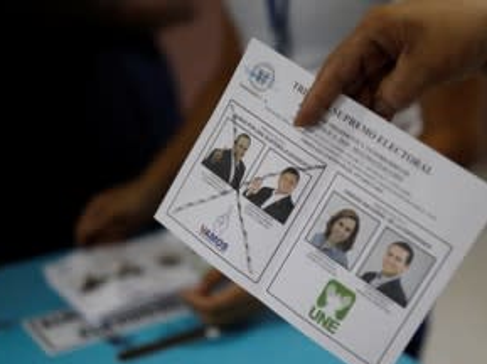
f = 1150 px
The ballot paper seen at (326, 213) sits ninety-two centimetres from the camera.
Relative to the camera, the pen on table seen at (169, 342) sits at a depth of one hundred twenty centimetres.
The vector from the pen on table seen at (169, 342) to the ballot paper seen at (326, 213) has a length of thirty-five centimetres.
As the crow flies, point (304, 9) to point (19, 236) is sixty-one centimetres.
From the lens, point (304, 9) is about one hundred twenty-seven centimetres away.
